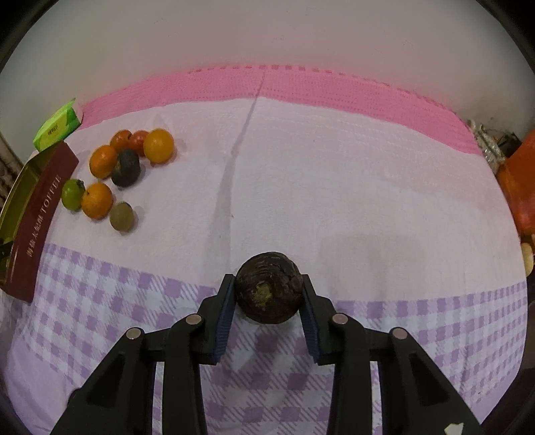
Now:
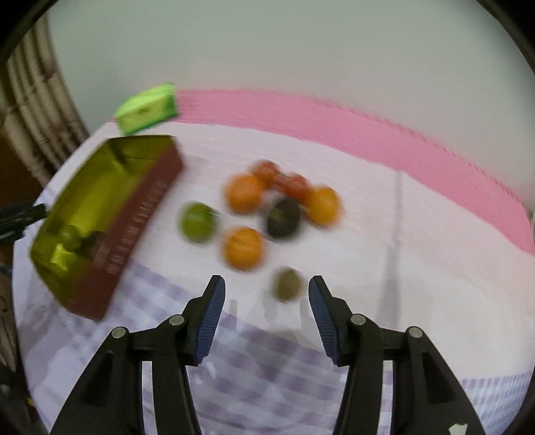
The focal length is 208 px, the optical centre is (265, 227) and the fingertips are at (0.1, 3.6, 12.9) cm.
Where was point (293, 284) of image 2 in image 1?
[123, 214]
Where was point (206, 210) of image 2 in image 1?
[77, 183]
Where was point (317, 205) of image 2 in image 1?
[146, 146]
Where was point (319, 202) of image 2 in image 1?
[150, 145]
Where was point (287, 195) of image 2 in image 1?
[133, 149]
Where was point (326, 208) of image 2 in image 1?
[157, 148]
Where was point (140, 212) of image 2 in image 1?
[45, 203]
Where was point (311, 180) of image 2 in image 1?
[150, 130]
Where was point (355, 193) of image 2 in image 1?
[201, 128]
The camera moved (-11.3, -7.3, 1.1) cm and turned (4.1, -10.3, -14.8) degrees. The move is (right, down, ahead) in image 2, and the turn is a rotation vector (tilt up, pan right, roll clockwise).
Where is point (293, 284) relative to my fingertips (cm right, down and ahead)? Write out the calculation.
Match in image 1: (123, 214)
Lens distortion: too large to triangulate
Depth by eye ≈ 15.4 cm
Right of the camera ≈ 2.1 cm
Down from the camera ≈ 4.4 cm
From the fingertips = (right, down, depth) − fingertips = (2.1, 4.4, 15.4) − (0.1, 3.6, 12.9) = (2.0, 0.8, 2.5) cm
Would closing now pinch that exact spot? no
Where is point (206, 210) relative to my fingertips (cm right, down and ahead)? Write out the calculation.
Match in image 1: (77, 183)
Lens distortion: too large to triangulate
Depth by eye ≈ 18.3 cm
Right of the camera ≈ -5.4 cm
Down from the camera ≈ -1.5 cm
From the fingertips = (right, down, depth) − fingertips = (-5.4, -1.5, 18.3) − (0.1, 3.6, 12.9) = (-5.5, -5.1, 5.4) cm
Would closing now pinch that exact spot? no
